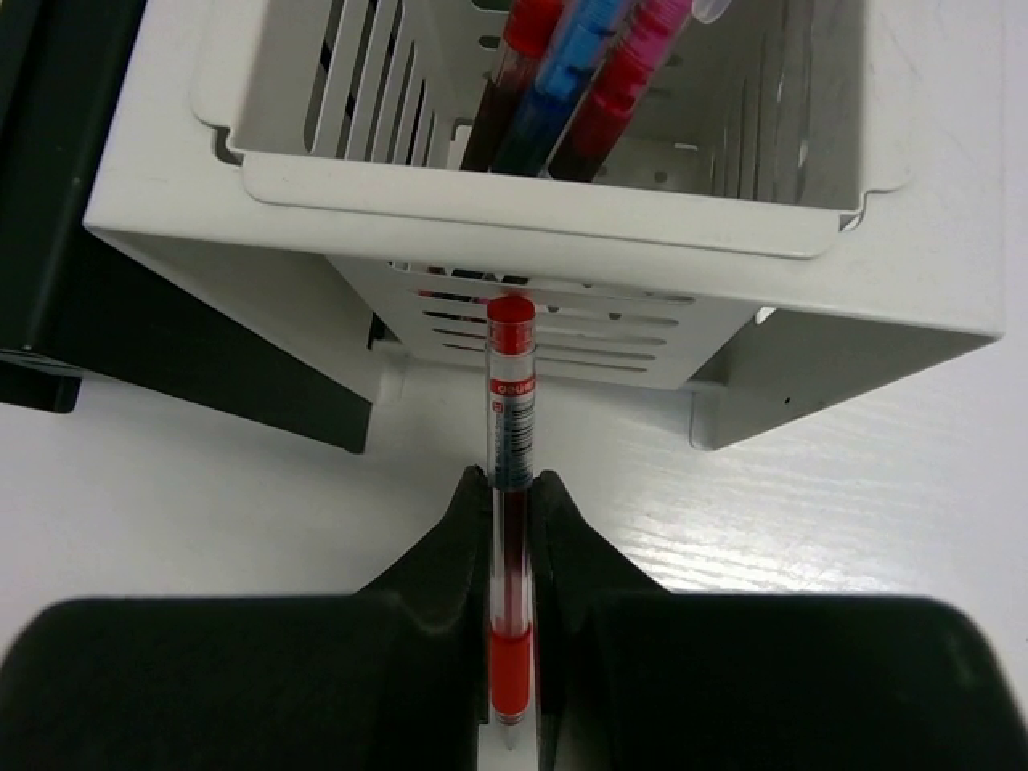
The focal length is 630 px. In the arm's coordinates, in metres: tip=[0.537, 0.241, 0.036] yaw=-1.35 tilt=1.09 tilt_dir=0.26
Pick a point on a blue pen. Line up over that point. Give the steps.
Blue pen: at (590, 23)
Going straight down, the gripper lands at: (513, 485)
Error right in the picture ≈ 0.018 m
Error up in the picture ≈ 0.062 m
Picture right, in the arm's axes = (cos(yaw), sin(yaw)) = (cos(-1.35), sin(-1.35)) = (0.219, -0.976)
Picture up, in the arm's axes = (-sin(yaw), cos(yaw)) = (0.976, 0.219)
Move = error right * picture right + error up * picture up = 0.018 * (0.219, -0.976) + 0.062 * (0.976, 0.219) = (0.064, -0.004) m
Target = tip + move = (0.537, 0.241) + (0.064, -0.004) = (0.601, 0.237) m
Length of the move = sqrt(0.064^2 + (-0.004)^2) = 0.064 m
Lined up before moving (within 0.02 m)? 0.064 >= 0.02, so no
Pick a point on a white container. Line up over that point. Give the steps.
White container: at (805, 169)
Going straight down, the gripper lands at: (513, 485)
Error right in the picture ≈ 0.048 m
Error up in the picture ≈ 0.039 m
Picture right, in the arm's axes = (cos(yaw), sin(yaw)) = (cos(-1.35), sin(-1.35)) = (0.219, -0.976)
Picture up, in the arm's axes = (-sin(yaw), cos(yaw)) = (0.976, 0.219)
Move = error right * picture right + error up * picture up = 0.048 * (0.219, -0.976) + 0.039 * (0.976, 0.219) = (0.049, -0.038) m
Target = tip + move = (0.537, 0.241) + (0.049, -0.038) = (0.586, 0.203) m
Length of the move = sqrt(0.049^2 + (-0.038)^2) = 0.062 m
Lined up before moving (within 0.02 m)? 0.062 >= 0.02, so no
